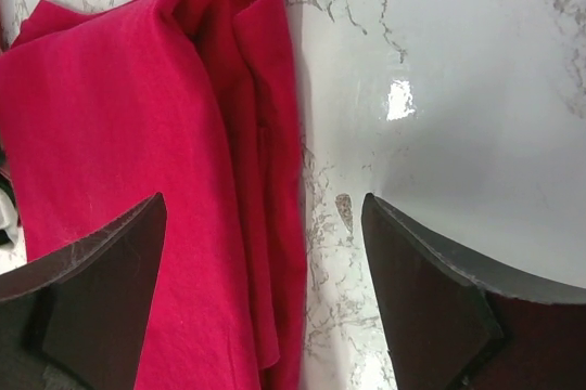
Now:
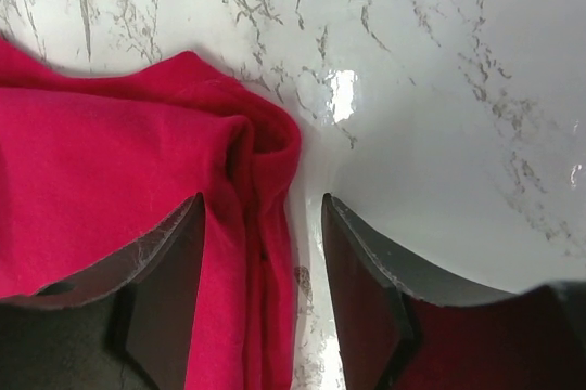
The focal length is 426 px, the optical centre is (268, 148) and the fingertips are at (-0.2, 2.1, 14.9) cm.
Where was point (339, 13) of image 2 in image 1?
out of view
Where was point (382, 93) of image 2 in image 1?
[436, 1]
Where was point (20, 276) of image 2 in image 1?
[66, 214]
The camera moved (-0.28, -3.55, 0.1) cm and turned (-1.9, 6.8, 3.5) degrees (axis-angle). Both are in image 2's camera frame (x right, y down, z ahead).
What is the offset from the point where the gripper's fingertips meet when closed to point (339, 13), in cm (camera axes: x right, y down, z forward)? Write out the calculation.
In image 1: out of view, so can't triangulate
Depth ~ 13.2 cm
Right of the camera = (x - centre x) * depth / focal length = (339 - 268) * 13.2 / 426 = 2.2 cm
Down from the camera = (y - centre y) * depth / focal length = (13 - 148) * 13.2 / 426 = -4.2 cm
Offset = (right, down, depth) - fingertips = (2.2, -4.2, 13.2) - (-0.2, 2.1, 14.9) = (2.4, -6.3, -1.7) cm
Is that point where the fingertips would close? no
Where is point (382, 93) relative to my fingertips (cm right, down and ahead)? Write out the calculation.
In image 1: (436, 1)
Lens distortion: small
Without the rotation = (436, 1) rotated by (1.9, -6.8, -3.5) degrees = (372, -17)
Disparity in y = -17 - 93 = -110 px
Pixels from centre = -17 - 148 = -165 px
Depth = (focal length * move down - pixels from centre * move ahead) / disparity = (426 * (-3.55) - (-165) * 0.1) / (-110) = (-1512.3 - (-16.5)) / (-110) = -1495.8 / (-110) = 13.6 cm
Right of the camera = (x - centre x) * depth / focal length = (382 - 268) * 13.6 / 426 = 3.6 cm
Down from the camera = (y - centre y) * depth / focal length = (93 - 148) * 13.6 / 426 = -1.8 cm
Offset = (right, down, depth) - fingertips = (3.6, -1.8, 13.6) - (-0.2, 2.1, 14.9) = (3.8, -3.9, -1.3) cm
Is that point where the fingertips would close? no
